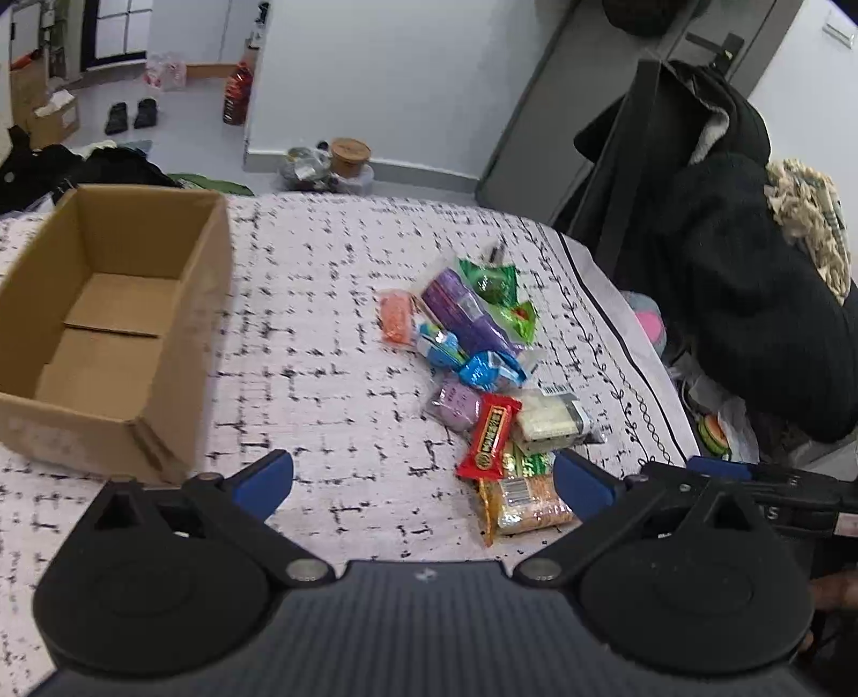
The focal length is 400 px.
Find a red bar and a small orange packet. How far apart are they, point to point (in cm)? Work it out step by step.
Red bar: pixel (491, 435), depth ≈ 28.9 cm
Small orange packet: pixel (398, 317), depth ≈ 33.7 cm
Gap in the image plane ≈ 11.6 cm
Depth gap = 33.7 - 28.9 = 4.8 cm
Straight-line distance = √(gap in the image plane² + depth gap²) = √(11.6² + 4.8²) = 12.6 cm
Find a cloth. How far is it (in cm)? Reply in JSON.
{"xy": [322, 301], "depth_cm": 34.9}
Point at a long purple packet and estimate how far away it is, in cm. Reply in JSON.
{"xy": [464, 317], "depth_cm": 34.2}
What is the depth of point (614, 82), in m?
0.85
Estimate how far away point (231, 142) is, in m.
1.26
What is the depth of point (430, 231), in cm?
44.7
